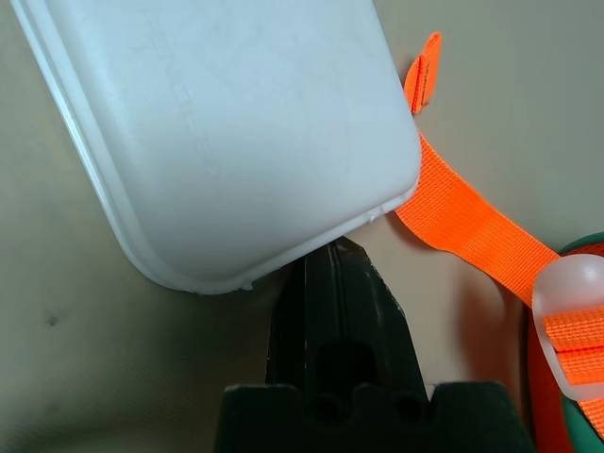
- Along the viewing direction, how far away is the spot at pixel (263, 220), in cm?
= 8.9
- How far apart, point to point, are the orange webbing strap at pixel (471, 221) and the spot at pixel (83, 171), in cm?
= 13.5
- Is the distance from the camera to the orange webbing strap at pixel (471, 221) greater than the distance to the spot at pixel (221, 92)?
= yes
- Say the depth of the spot at pixel (183, 13). Report lengths in cm.
= 8.2
- From where this photo was taken, how far away is the spot at pixel (585, 350), in cm?
= 11.6
